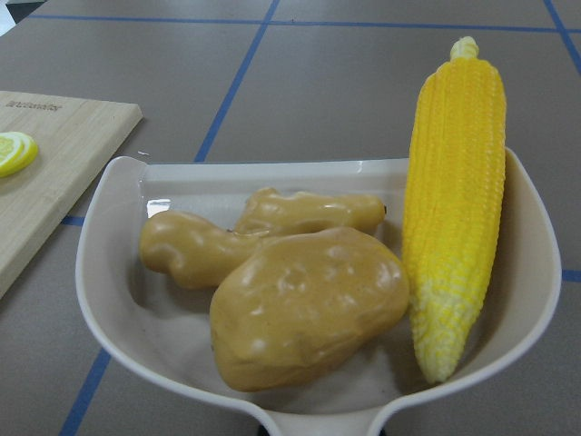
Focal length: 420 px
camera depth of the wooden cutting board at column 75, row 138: 42.5 cm.
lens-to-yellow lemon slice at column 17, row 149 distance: 38.7 cm.
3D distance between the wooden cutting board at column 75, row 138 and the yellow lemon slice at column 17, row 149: 5.4 cm.
